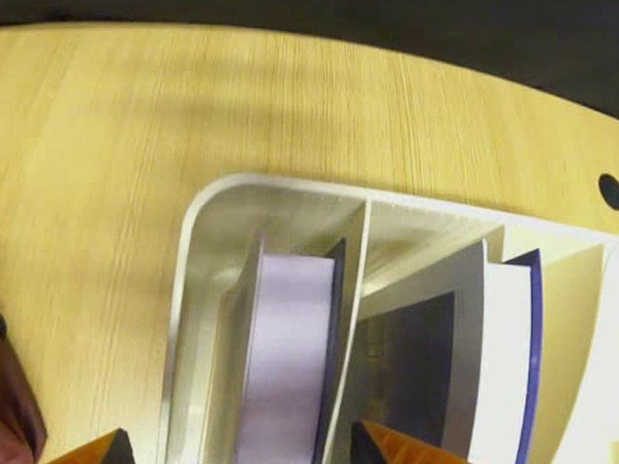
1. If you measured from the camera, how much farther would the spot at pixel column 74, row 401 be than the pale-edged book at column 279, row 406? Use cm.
The gap is 14.3 cm.
